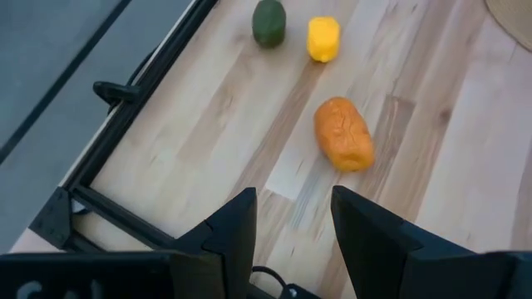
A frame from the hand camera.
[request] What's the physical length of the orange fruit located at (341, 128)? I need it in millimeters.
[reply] About 90 millimeters
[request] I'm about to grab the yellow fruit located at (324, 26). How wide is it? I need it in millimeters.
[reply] About 41 millimeters
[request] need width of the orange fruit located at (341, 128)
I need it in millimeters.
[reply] About 57 millimeters
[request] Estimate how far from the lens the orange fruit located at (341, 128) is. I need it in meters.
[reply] About 0.300 meters
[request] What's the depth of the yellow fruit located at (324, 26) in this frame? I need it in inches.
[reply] About 14.2 inches
